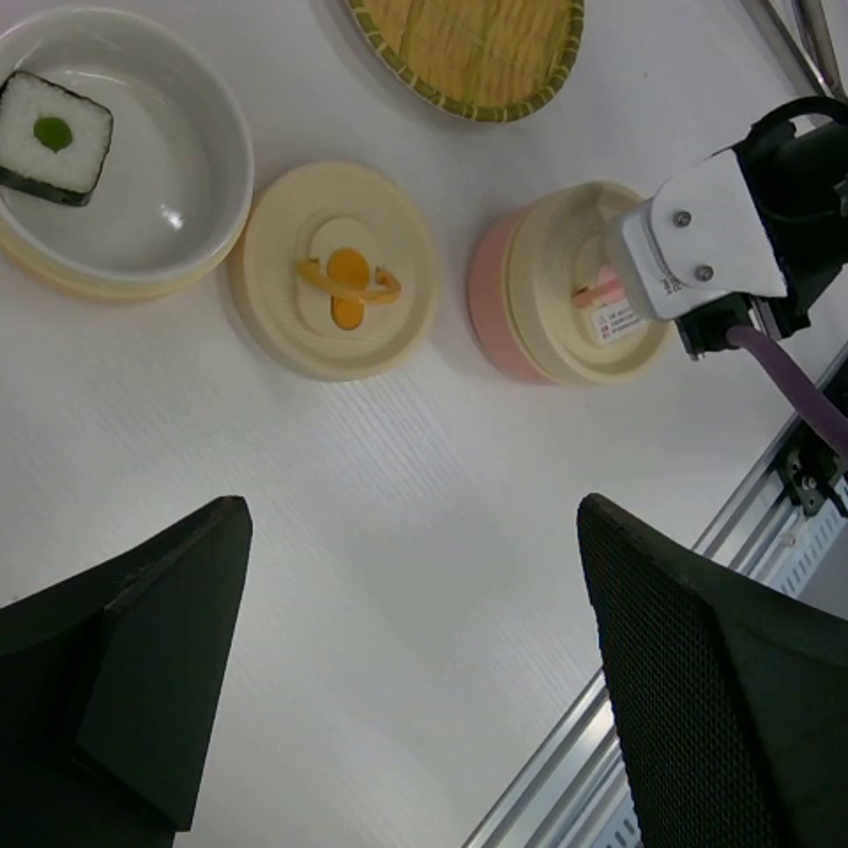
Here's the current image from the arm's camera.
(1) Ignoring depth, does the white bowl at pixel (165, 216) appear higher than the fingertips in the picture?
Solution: Yes
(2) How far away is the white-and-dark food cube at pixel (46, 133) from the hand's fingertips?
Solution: 23.8 cm
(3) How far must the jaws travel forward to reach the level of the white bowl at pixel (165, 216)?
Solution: 20.2 cm
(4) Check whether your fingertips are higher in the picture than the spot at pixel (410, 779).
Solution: Yes
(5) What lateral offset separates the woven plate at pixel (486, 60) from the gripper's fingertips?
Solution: Right 4.6 cm
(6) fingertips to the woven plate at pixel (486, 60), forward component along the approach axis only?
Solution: 35.6 cm
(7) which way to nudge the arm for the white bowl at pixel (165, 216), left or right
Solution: Left
